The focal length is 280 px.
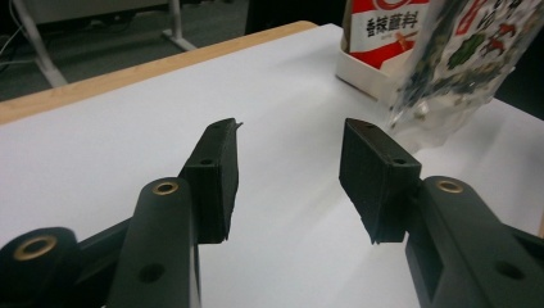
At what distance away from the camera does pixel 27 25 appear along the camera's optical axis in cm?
125.1

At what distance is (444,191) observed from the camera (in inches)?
2.83

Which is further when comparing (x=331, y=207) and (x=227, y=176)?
(x=331, y=207)

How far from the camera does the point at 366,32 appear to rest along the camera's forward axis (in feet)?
1.418

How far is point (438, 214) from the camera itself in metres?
0.065

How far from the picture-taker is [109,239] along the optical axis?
2.71 inches

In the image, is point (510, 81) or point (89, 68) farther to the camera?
point (89, 68)

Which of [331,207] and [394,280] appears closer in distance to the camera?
[394,280]

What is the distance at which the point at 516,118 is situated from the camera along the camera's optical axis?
0.493 metres

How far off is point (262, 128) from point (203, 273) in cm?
20.0

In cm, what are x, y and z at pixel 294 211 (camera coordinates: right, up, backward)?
(2.3, -5.9, -28.9)

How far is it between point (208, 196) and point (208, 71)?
40.9 centimetres

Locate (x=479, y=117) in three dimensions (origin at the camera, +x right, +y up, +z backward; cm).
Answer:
(35.9, 6.4, -47.8)

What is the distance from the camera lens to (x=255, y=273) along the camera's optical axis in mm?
237

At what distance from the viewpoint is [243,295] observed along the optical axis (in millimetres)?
223

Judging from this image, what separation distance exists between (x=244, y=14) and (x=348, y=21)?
224.0cm

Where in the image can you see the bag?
(462, 58)

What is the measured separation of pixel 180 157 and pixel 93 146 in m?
0.096
